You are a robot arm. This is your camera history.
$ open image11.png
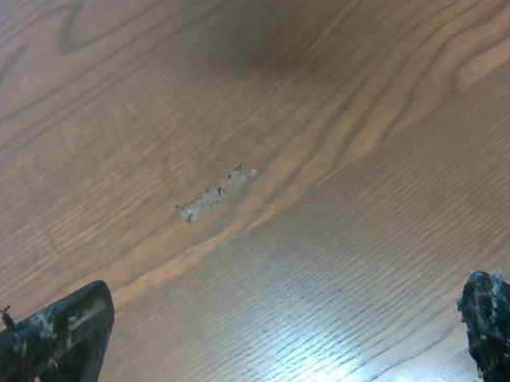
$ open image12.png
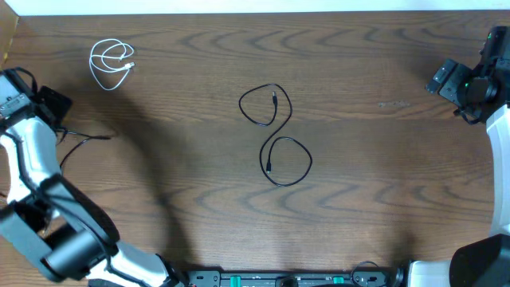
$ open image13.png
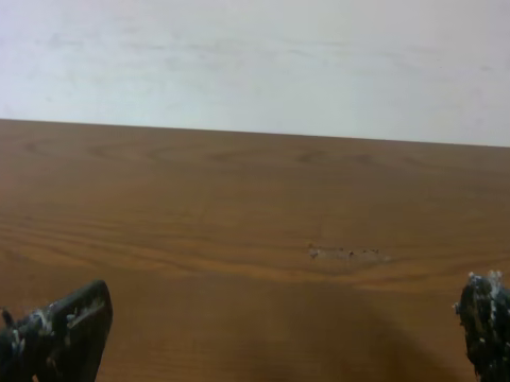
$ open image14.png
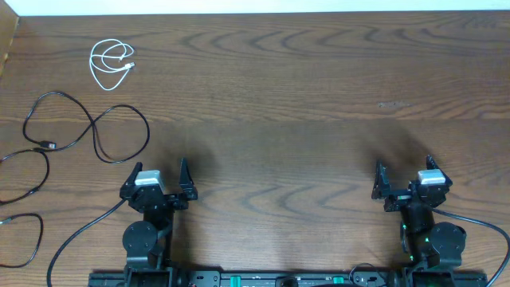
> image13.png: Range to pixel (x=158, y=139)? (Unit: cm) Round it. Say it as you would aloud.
sixty centimetres
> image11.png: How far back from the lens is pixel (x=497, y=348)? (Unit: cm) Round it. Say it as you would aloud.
seven centimetres
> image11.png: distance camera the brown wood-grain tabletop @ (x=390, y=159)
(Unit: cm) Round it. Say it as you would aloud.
twenty-nine centimetres
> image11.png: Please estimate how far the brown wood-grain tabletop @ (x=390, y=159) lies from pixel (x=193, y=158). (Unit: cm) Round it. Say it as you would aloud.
eighteen centimetres
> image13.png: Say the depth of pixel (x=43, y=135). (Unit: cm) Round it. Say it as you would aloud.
sixty-two centimetres
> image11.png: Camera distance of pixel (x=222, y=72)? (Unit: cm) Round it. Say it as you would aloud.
thirty-three centimetres
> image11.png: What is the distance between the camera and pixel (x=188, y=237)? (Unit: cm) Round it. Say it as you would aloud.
thirty-three centimetres
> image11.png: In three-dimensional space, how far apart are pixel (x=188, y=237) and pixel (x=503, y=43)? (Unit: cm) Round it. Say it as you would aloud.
thirty-three centimetres
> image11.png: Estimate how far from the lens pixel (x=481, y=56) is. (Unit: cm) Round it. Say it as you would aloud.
twenty-eight centimetres
